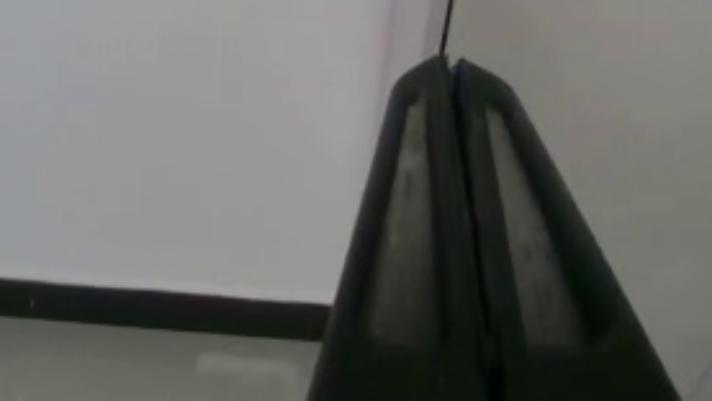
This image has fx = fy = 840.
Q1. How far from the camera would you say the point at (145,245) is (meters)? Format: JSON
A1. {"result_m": 0.890}

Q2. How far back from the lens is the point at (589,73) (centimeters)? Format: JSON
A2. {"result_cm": 40.9}

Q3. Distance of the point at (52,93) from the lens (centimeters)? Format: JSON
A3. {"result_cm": 75.6}

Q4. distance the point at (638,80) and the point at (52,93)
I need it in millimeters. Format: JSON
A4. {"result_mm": 541}

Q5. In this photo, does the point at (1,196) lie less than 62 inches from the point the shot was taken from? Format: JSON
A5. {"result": true}

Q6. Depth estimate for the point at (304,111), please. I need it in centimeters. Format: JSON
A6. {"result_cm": 76.2}

